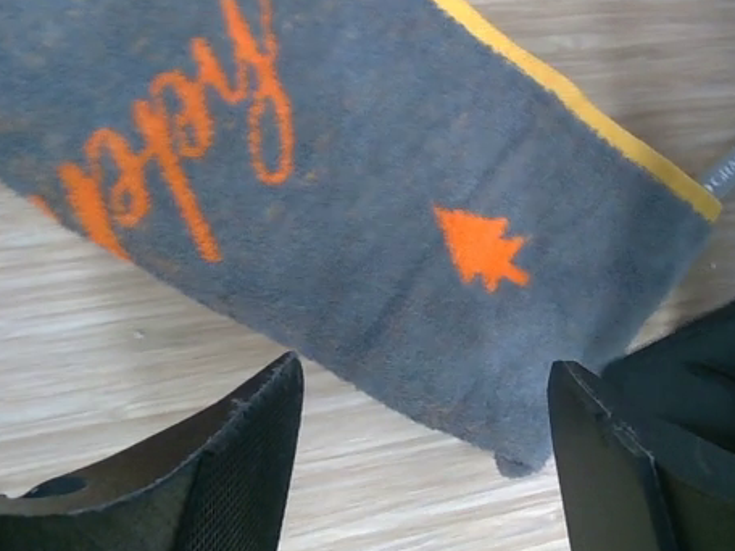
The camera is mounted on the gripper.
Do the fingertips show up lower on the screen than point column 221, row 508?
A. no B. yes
A.
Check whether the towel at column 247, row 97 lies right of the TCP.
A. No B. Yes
A.
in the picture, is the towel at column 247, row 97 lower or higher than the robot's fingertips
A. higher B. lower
A.
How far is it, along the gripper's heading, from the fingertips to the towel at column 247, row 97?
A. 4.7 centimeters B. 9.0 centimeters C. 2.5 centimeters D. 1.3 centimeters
B.
